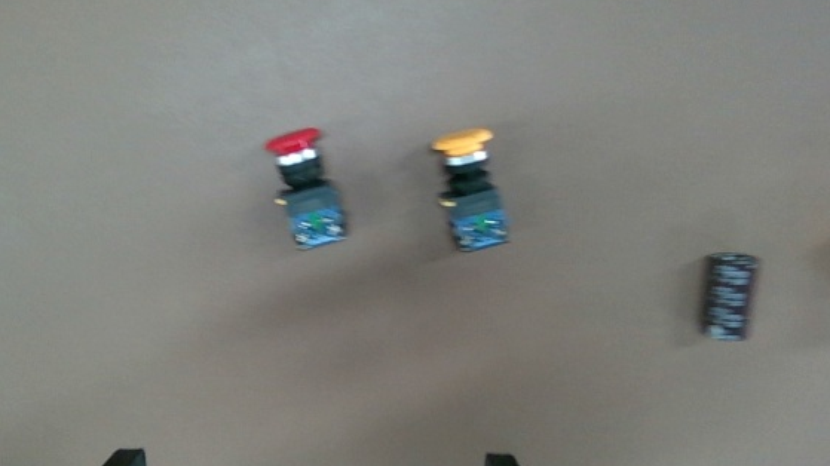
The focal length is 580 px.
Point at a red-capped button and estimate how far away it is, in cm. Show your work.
Position in the image: (297, 141)
Edges: (268, 149), (320, 134)
Apparent size = sqrt((320 - 268)**2 + (149 - 134)**2) = 54 px
Physical size ~ 3.5 cm
Depth = focal length * physical size / apparent size = 580 * 3.5 / 54 = 37.6 cm
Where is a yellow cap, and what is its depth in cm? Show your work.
Position in the image: (459, 144)
Edges: (437, 149), (492, 135)
Apparent size = sqrt((492 - 437)**2 + (149 - 135)**2) = 57 px
Physical size ~ 3.7 cm
Depth = focal length * physical size / apparent size = 580 * 3.7 / 57 = 37.6 cm
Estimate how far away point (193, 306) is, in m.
0.434
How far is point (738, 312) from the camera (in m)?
0.414
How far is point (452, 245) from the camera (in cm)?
42.6
